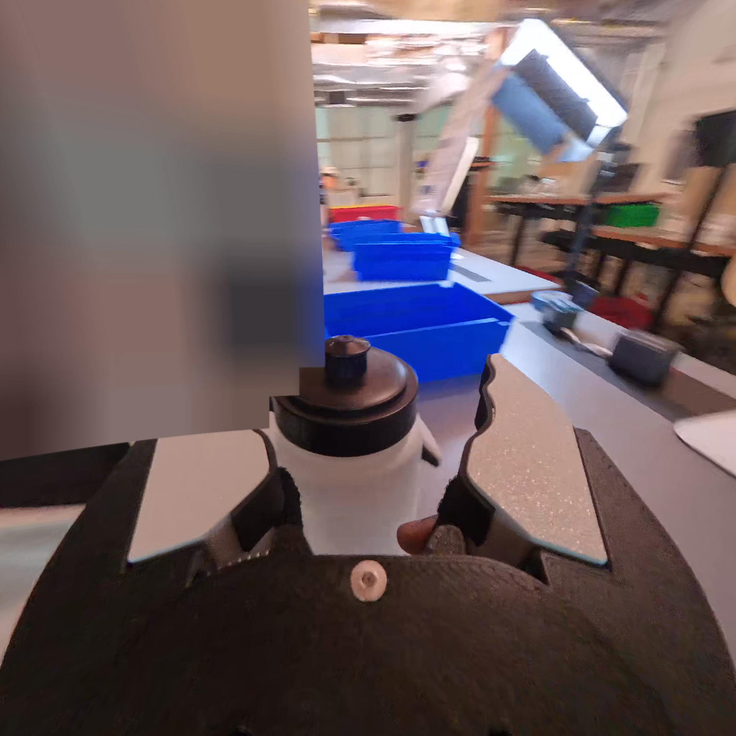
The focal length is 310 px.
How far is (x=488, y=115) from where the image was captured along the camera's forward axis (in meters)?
4.521

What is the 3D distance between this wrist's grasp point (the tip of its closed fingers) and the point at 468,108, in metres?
1.229

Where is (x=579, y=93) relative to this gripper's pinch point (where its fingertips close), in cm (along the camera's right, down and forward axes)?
(43.5, -55.4, 48.9)

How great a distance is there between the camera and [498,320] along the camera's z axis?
0.504m

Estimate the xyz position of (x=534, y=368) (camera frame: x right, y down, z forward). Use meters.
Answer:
(0.285, 0.000, 0.528)

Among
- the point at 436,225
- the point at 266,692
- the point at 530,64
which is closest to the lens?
the point at 266,692

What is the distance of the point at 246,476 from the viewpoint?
0.234 ft

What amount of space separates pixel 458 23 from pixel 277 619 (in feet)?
18.380

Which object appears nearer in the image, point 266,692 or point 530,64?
point 266,692

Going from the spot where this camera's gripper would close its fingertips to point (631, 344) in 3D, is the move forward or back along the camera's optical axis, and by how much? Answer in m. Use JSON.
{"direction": "forward", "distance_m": 0.338}

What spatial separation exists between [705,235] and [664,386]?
166.4 centimetres

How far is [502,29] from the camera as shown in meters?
3.936

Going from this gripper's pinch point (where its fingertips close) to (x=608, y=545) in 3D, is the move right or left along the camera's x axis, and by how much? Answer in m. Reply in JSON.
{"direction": "right", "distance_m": 0.048}

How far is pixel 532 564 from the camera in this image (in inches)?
2.25

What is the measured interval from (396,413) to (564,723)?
91 millimetres

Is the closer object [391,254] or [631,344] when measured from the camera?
[631,344]

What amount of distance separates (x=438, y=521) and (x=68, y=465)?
0.774 ft

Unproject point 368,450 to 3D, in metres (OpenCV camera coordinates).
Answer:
(0.000, 0.033, 0.123)

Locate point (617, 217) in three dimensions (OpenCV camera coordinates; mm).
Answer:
(1530, -926, 1895)

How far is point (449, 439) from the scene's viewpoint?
0.392 meters

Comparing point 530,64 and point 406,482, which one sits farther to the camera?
point 530,64

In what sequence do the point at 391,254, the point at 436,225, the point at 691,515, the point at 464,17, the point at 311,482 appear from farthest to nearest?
the point at 464,17 → the point at 436,225 → the point at 391,254 → the point at 691,515 → the point at 311,482

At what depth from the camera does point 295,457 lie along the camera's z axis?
0.431 feet

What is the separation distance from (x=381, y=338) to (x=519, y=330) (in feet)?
1.259

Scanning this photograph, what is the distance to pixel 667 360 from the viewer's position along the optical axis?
0.453 metres

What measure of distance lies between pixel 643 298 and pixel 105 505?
264.5 cm

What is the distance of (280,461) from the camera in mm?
141
